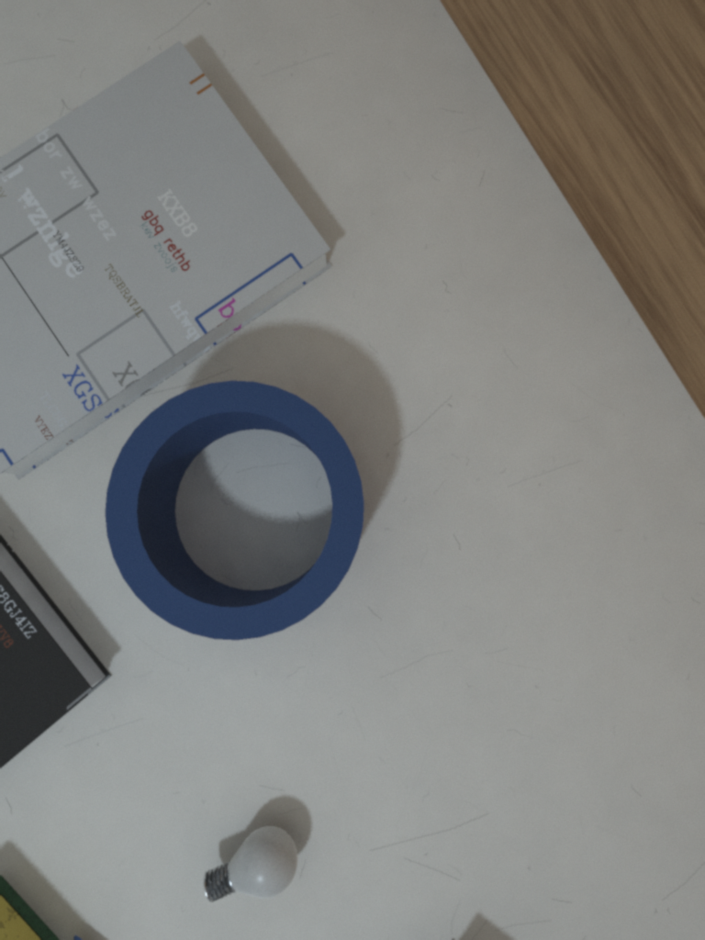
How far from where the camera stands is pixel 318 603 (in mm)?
219

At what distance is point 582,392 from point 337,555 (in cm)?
14.6

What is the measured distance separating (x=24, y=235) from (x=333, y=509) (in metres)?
0.19

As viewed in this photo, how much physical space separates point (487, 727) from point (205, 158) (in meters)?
0.29

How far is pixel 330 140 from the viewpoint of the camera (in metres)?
0.28

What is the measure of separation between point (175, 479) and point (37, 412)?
67mm

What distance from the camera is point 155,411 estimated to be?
0.22 metres

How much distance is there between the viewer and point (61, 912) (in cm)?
25.6

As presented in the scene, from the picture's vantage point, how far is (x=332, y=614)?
266 millimetres

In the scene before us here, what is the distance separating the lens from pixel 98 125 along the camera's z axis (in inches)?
10.38

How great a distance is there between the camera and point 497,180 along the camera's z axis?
28.1 cm

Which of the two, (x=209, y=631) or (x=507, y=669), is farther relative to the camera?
(x=507, y=669)

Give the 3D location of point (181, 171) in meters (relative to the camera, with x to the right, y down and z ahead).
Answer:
(-0.079, -0.137, 0.262)

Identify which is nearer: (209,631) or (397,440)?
(209,631)

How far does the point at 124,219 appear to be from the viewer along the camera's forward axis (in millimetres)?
260

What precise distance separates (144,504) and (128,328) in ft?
0.28

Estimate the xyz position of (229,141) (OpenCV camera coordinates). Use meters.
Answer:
(-0.057, -0.151, 0.263)

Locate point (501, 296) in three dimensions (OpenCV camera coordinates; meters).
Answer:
(0.072, -0.084, 0.277)

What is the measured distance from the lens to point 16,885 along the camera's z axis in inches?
10.12

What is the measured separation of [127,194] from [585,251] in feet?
0.72
